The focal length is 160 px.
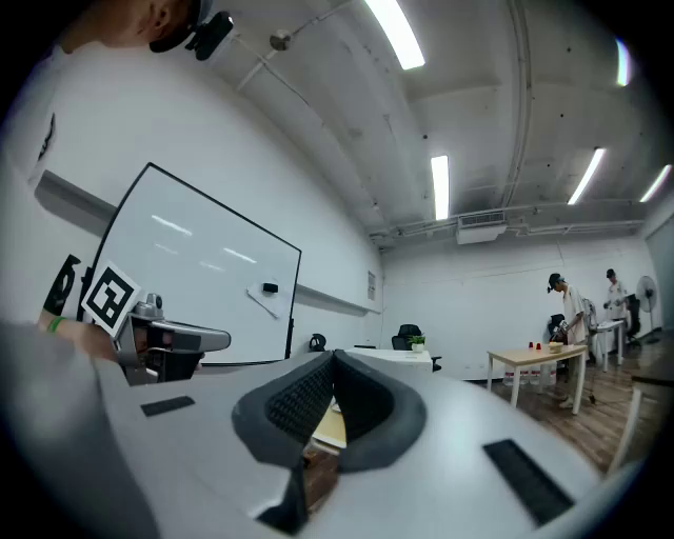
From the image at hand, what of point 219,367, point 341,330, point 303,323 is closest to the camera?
point 219,367

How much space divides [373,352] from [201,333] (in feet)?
2.474

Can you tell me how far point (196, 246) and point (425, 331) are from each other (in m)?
3.575

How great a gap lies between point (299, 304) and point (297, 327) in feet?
0.782

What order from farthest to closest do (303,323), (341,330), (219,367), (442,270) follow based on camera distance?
(442,270) > (341,330) > (303,323) > (219,367)

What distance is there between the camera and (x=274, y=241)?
1074mm

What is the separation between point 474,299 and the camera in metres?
2.507

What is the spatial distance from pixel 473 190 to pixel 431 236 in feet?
4.406

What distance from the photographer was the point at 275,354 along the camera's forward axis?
971mm

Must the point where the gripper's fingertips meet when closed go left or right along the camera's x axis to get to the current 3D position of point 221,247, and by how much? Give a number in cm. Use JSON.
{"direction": "left", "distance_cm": 62.3}

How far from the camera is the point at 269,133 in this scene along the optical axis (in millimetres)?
1227

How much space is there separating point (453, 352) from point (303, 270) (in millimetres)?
3127

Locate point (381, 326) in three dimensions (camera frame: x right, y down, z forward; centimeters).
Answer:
(98.4, 122.0, 331.9)

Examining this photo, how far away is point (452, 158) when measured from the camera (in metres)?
1.720

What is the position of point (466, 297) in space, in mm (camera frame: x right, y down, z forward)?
(2541, 511, 2608)

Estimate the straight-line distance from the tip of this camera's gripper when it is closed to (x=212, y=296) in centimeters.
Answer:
86.4

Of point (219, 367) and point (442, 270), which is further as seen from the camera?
point (442, 270)

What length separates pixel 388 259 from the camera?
3.752 m

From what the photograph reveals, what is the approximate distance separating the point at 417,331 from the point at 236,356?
2.289 metres

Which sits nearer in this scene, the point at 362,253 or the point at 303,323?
the point at 303,323

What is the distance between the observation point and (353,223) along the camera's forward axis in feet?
8.660

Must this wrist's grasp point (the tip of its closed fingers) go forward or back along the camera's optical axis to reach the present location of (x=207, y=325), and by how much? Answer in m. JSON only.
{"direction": "forward", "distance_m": 0.543}

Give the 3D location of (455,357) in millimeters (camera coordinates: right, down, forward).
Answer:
(2258, 1640, 2397)

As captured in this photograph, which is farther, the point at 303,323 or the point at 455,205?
the point at 455,205

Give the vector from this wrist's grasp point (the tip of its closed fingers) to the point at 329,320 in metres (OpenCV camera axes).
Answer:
(-0.094, 0.584, 1.897)

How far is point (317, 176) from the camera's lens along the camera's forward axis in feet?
6.206

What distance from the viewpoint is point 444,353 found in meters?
2.524
